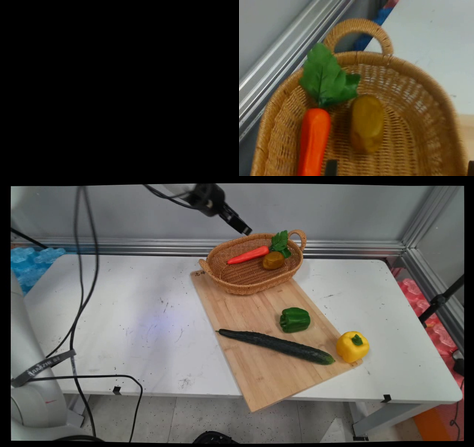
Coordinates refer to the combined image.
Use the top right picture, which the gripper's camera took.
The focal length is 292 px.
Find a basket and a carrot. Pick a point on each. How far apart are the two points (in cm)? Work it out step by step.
Basket: pixel (425, 154), depth ≈ 42.9 cm
Carrot: pixel (312, 148), depth ≈ 40.7 cm
Offset across the image ≈ 16.2 cm
Depth offset = 42.9 - 40.7 = 2.2 cm
Distance = sqrt(offset across the image^2 + depth offset^2) = sqrt(16.2^2 + 2.2^2) = 16.3 cm
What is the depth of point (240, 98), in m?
0.568
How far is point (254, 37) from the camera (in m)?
0.593
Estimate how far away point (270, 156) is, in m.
0.396
